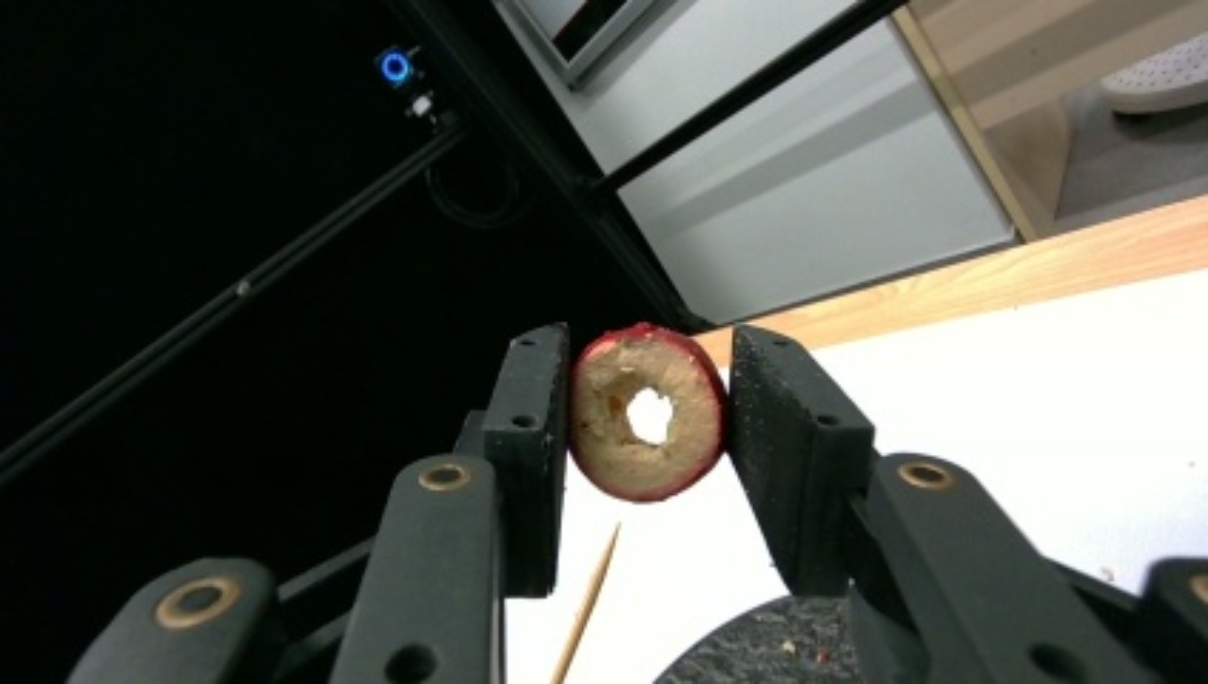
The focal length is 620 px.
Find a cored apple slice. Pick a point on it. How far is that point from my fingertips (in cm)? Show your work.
Where the fingertips would meet: pixel (651, 388), depth ≈ 11.2 cm
Cored apple slice: pixel (642, 357), depth ≈ 11.2 cm
Ahead = object depth - fingertip depth = 11.2 - 11.2 = 0.0 cm
Right of the fingertips ≈ -0.2 cm
Down from the fingertips ≈ -0.6 cm
Total distance = √(ahead² + right² + down²) = √(0.0² + (-0.2)² + (-0.6)²) = 0.6 cm
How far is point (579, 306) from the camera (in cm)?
172.4
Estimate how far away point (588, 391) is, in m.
0.114
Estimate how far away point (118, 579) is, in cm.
101.0
